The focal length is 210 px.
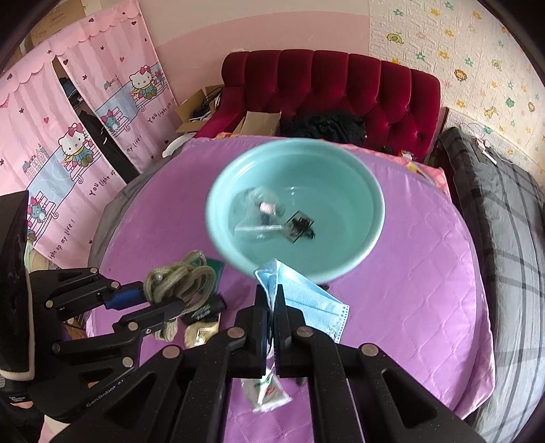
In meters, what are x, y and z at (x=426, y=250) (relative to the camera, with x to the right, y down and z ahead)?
(0.295, 0.027, 0.308)

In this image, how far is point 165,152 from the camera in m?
1.062

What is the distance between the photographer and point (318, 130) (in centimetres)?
88.0

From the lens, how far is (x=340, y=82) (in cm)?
81.6

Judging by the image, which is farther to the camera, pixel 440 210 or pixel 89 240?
pixel 89 240

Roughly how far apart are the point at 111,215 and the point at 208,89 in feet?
4.138

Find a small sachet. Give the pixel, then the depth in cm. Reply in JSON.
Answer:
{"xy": [267, 392], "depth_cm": 22.6}

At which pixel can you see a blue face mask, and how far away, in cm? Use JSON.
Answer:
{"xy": [307, 299], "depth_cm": 15.7}

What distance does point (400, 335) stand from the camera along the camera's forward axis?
25.3 cm

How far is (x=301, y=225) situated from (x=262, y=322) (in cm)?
30.1

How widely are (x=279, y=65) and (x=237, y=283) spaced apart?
3.666ft

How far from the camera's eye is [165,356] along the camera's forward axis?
62mm

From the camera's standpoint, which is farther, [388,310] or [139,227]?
[139,227]

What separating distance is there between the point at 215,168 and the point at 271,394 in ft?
1.587

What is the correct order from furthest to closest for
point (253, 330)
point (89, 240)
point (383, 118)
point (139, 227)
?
1. point (89, 240)
2. point (383, 118)
3. point (139, 227)
4. point (253, 330)

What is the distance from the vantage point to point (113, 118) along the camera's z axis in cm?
84.2

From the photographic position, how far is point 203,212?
1.407 feet

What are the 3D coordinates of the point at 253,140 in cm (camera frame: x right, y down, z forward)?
(-4.1, -26.1, 52.6)

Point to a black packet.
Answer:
[204,308]

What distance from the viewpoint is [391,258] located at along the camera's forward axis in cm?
32.0
